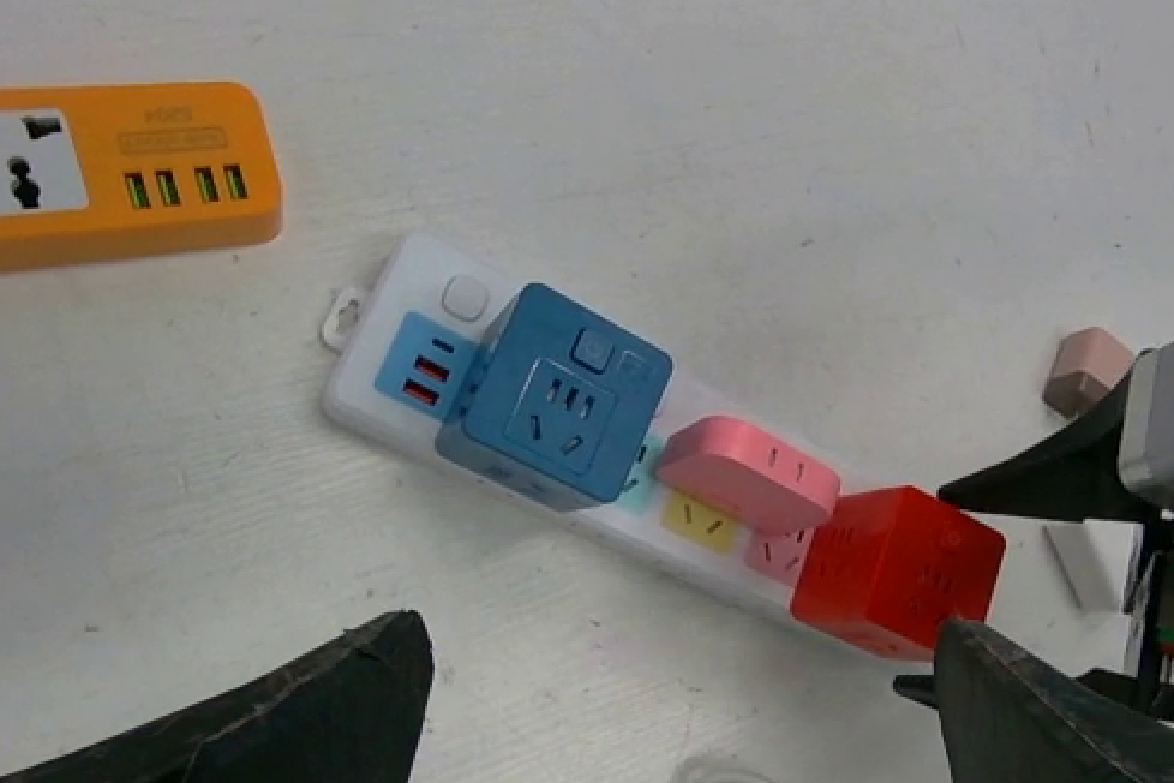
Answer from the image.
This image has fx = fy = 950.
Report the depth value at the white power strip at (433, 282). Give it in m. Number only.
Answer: 0.362
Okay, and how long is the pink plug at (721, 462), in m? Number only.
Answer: 0.069
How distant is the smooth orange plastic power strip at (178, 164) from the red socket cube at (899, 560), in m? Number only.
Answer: 0.300
